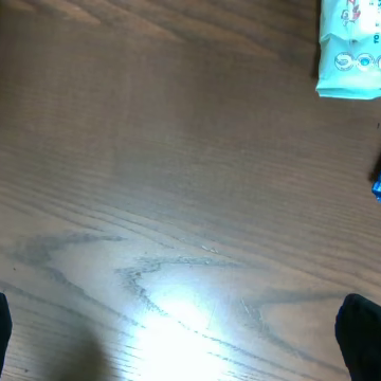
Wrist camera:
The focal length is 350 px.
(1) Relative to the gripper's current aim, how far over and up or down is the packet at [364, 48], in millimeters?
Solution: 149 right and 56 up
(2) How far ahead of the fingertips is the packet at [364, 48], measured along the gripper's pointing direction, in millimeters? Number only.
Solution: 211
